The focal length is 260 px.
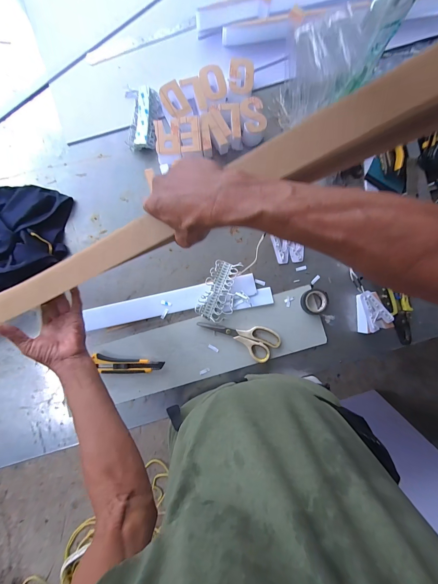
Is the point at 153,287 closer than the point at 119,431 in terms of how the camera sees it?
No

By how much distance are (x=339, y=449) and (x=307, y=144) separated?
306mm

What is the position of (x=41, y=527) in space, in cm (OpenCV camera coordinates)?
(-86.9, 115.3, 128.5)

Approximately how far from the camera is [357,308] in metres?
0.615

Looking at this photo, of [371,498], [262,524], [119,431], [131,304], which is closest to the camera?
[371,498]

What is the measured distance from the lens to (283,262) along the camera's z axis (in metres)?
0.622

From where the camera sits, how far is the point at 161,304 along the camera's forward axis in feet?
1.990

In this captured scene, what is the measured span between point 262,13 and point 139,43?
310 mm

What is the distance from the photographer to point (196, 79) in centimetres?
60.3

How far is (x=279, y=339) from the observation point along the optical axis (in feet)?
1.960

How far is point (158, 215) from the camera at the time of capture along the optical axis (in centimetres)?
29.1

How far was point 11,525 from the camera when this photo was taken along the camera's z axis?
1.290 m

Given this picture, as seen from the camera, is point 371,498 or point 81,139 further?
point 81,139

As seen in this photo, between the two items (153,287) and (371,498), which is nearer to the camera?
(371,498)

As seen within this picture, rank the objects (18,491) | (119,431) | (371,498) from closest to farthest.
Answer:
1. (371,498)
2. (119,431)
3. (18,491)

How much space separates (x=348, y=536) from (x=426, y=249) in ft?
0.674

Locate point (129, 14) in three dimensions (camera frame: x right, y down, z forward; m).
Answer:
(-0.230, -0.713, 0.673)

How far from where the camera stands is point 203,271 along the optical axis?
626 mm

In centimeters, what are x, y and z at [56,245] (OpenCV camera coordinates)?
(-37.7, -10.8, 60.7)

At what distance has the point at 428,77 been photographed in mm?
225

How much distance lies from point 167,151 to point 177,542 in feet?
2.166

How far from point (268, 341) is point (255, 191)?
16.75 inches

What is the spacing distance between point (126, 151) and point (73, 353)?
1.598ft
